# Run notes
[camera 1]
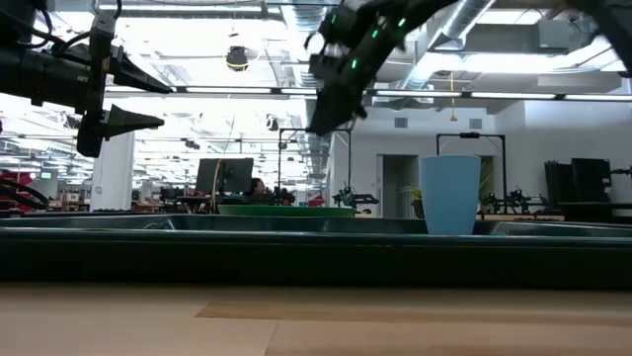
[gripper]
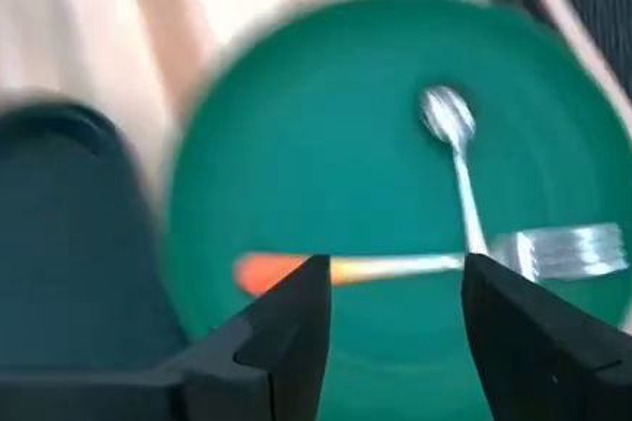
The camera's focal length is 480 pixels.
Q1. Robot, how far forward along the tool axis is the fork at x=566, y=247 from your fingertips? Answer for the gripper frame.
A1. about 5.1 inches

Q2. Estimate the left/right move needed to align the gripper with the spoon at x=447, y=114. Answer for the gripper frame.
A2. right by 1.8 inches

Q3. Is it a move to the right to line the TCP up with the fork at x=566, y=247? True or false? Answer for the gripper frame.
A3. true

